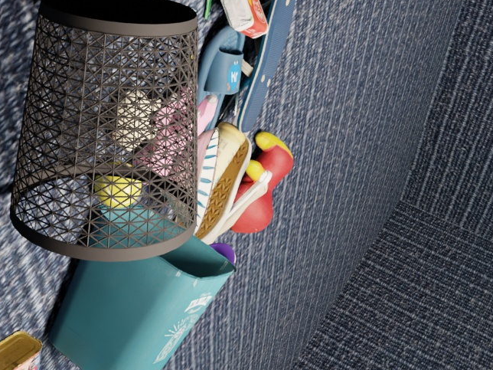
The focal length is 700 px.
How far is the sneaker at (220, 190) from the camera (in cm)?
130.8
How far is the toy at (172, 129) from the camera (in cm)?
105.2
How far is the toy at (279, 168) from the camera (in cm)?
147.8
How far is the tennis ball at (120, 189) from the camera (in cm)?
98.3
